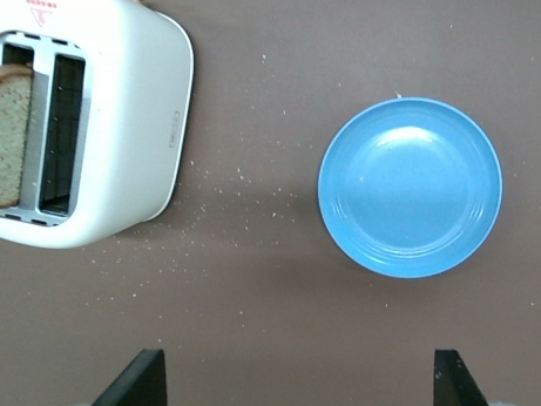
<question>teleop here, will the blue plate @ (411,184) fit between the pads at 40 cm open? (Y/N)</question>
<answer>Y</answer>
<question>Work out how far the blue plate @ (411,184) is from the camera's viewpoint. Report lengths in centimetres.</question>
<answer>51.1</answer>
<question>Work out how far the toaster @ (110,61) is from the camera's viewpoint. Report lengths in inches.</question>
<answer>13.7</answer>
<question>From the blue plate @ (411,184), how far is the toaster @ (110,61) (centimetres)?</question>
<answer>32.1</answer>
